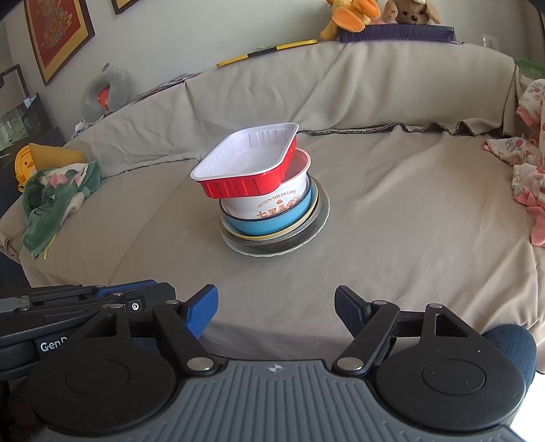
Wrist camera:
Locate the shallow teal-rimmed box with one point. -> I don't see any shallow teal-rimmed box in this image.
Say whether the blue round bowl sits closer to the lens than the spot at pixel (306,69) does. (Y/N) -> Y
